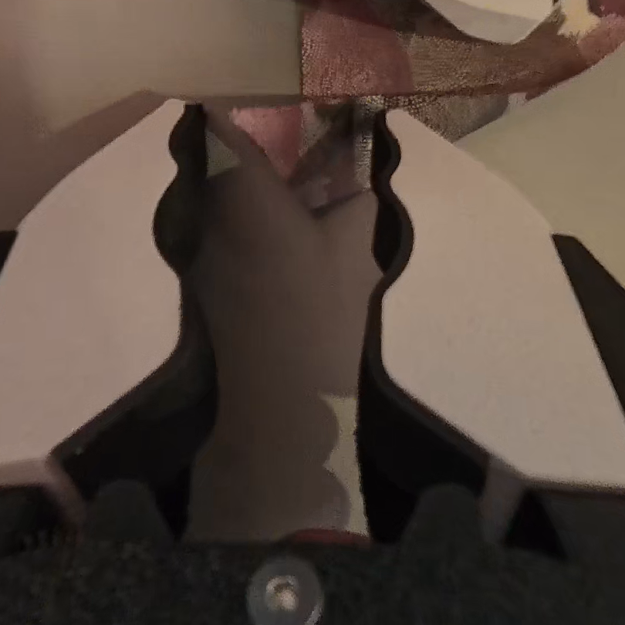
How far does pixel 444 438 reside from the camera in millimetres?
71

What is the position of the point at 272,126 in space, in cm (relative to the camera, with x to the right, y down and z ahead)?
(-0.9, -4.0, 12.5)

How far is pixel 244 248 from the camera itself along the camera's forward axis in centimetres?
14.8

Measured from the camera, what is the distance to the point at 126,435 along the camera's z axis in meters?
0.07

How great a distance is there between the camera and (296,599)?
0.191 feet

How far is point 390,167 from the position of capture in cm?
10.8

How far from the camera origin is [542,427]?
0.07 m

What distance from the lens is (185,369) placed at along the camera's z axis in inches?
2.94

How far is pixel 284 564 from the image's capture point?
0.06 meters

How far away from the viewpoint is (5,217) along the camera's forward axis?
0.14 m
